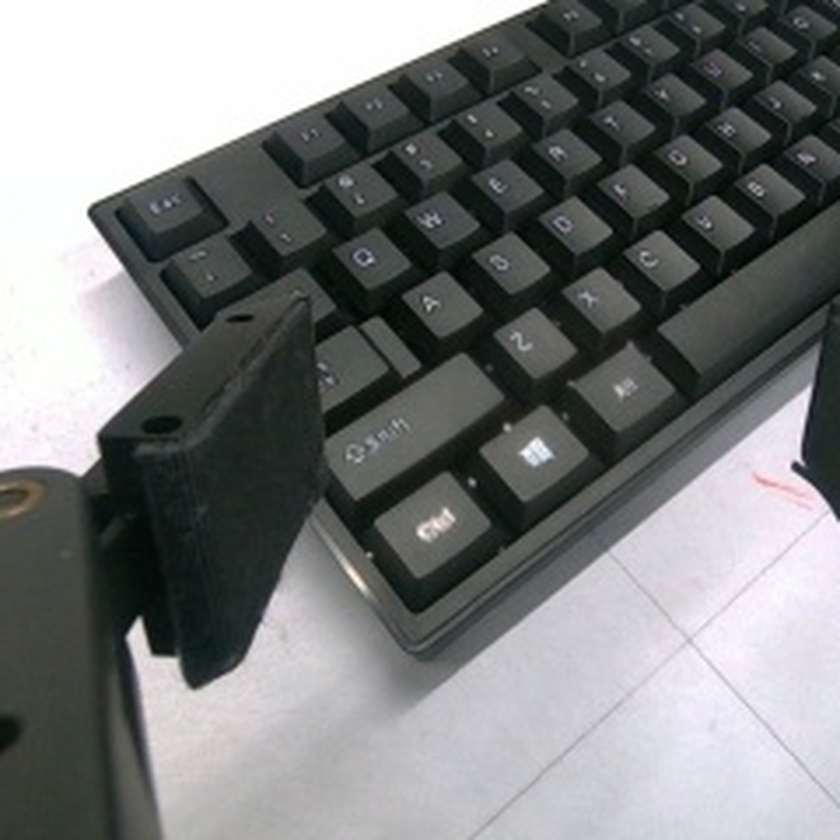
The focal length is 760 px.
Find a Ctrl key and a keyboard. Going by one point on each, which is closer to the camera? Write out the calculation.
Ctrl key: pixel (435, 537), depth ≈ 13.5 cm
Keyboard: pixel (572, 218), depth ≈ 17.5 cm
Comparison: 13.5 < 17.5
Answer: Ctrl key
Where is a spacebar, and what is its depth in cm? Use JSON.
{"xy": [785, 285], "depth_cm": 17.2}
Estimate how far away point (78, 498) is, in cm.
7.4
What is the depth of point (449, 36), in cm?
24.5
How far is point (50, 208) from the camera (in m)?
0.194
